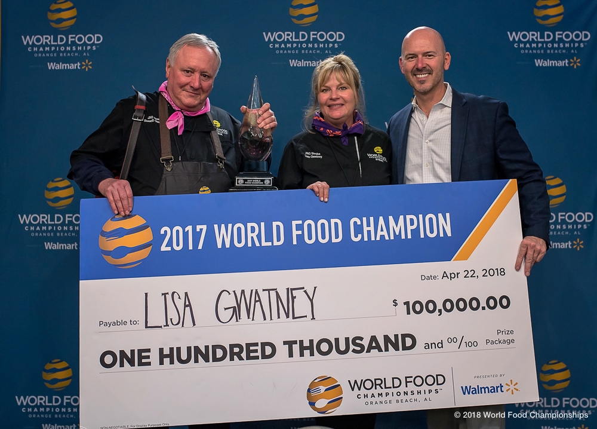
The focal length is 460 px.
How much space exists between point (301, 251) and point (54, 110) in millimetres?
2204

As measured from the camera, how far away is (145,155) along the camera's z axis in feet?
7.28

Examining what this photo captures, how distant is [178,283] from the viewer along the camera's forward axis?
1.84m

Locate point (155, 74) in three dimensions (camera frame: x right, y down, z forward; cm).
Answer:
(-97, -95, 312)

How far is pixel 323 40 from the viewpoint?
10.3 feet

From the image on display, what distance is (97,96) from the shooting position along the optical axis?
3.09m

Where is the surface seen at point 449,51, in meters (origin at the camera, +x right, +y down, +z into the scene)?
(1.03, -1.12, 3.14)

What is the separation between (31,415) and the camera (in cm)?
293

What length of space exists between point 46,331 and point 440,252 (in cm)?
253

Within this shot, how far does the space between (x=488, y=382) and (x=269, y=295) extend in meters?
0.94

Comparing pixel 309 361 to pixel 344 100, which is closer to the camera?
pixel 309 361

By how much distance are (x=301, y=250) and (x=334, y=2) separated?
204cm

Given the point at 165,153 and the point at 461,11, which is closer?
the point at 165,153

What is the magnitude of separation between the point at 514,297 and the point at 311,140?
1.15 meters

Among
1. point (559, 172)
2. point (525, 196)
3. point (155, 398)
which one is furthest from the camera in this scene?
point (559, 172)

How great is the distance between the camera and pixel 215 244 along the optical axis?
1.87 metres

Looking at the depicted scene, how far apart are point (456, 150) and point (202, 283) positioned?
51.7 inches

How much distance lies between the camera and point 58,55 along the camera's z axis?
3.11 metres

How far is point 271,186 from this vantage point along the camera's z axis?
2.01 metres

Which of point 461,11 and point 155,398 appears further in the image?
point 461,11

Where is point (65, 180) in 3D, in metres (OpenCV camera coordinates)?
(-1.55, -0.23, 3.06)

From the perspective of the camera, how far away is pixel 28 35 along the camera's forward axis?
311cm

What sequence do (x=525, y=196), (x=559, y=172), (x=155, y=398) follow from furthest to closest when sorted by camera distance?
(x=559, y=172)
(x=525, y=196)
(x=155, y=398)
